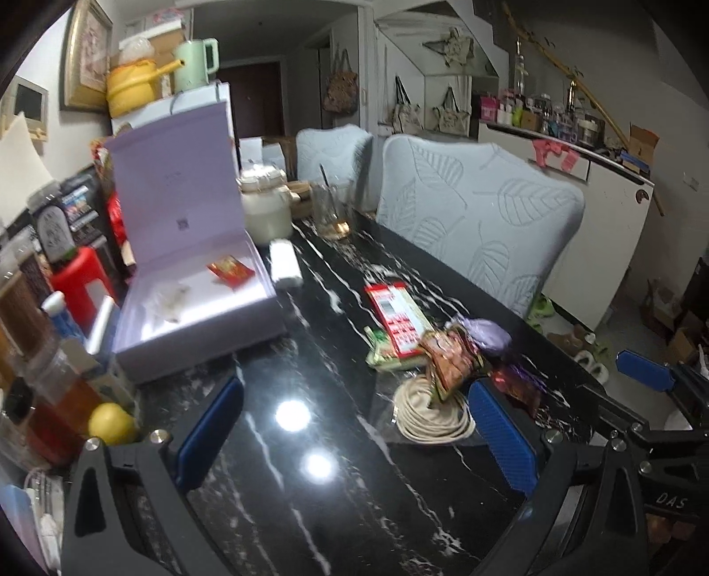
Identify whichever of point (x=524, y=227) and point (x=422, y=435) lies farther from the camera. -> Point (x=524, y=227) lies farther out.
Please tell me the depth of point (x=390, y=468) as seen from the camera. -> It's roughly 20.0 centimetres from the lens.
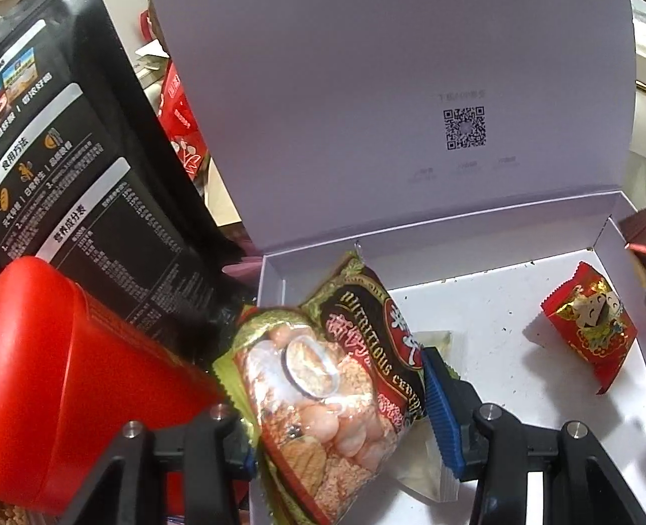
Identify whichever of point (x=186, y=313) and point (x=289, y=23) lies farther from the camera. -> Point (x=186, y=313) lies farther out.
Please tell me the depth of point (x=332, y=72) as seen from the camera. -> It's roughly 10.3 centimetres from the lens.
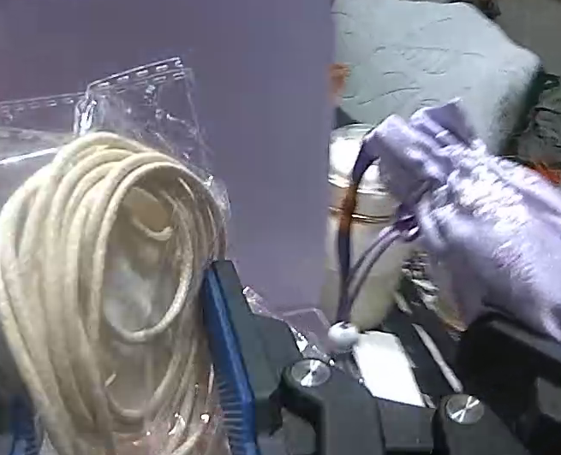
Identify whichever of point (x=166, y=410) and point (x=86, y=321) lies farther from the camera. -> Point (x=166, y=410) lies farther out.
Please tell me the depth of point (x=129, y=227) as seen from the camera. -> It's roughly 9.6 centimetres from the lens.
